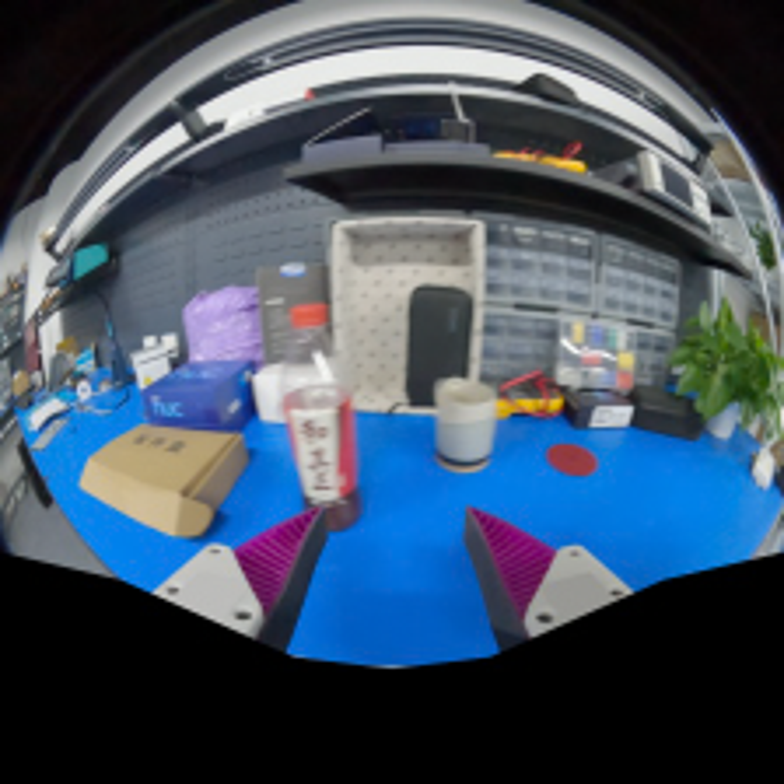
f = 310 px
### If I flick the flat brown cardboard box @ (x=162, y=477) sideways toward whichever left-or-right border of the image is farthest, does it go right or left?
Right.

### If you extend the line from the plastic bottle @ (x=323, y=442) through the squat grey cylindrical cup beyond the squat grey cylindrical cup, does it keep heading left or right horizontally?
Right.

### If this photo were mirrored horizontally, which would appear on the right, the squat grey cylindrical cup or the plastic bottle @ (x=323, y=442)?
The plastic bottle.

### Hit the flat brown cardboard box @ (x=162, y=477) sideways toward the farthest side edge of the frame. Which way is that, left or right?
Right.

